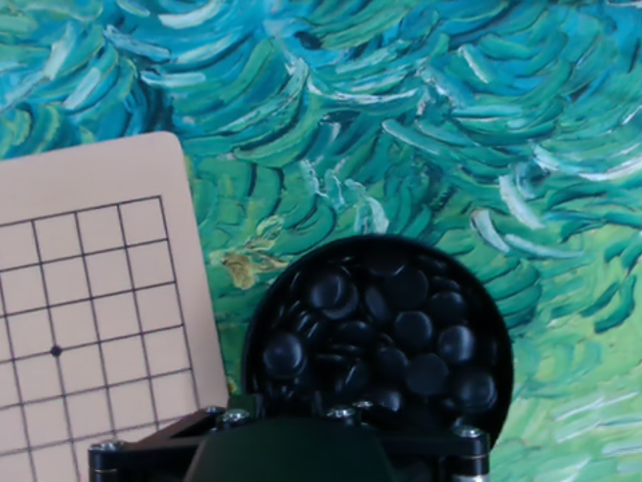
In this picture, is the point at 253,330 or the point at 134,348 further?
the point at 134,348

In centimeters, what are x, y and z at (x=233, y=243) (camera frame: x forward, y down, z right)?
(33.1, 0.1, -4.8)

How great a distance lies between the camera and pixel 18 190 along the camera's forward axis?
322 mm

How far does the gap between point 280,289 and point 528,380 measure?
0.154 meters

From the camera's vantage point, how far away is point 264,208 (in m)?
0.334

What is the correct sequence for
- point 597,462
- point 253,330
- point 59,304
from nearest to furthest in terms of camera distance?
point 253,330 → point 59,304 → point 597,462

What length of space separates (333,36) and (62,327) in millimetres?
219

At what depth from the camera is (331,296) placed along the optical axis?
298mm

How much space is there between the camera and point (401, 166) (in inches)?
13.40

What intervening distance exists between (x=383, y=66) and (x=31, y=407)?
26.8 centimetres

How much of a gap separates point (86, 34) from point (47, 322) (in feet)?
0.520

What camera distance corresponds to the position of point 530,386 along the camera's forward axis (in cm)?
34.1

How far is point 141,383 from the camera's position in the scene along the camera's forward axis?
0.323 m

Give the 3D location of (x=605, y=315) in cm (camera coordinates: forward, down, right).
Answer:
(34.7, 4.2, 15.9)

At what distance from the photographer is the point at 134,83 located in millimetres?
330

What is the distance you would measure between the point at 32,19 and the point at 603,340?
1.190ft

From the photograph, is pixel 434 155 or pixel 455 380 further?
pixel 434 155

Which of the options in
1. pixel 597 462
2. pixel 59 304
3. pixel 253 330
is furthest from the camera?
pixel 597 462

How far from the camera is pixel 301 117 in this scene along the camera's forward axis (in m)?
0.338

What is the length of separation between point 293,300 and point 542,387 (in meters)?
0.152

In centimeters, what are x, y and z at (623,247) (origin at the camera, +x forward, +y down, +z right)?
(34.9, 0.3, 17.0)

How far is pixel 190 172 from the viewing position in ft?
1.086
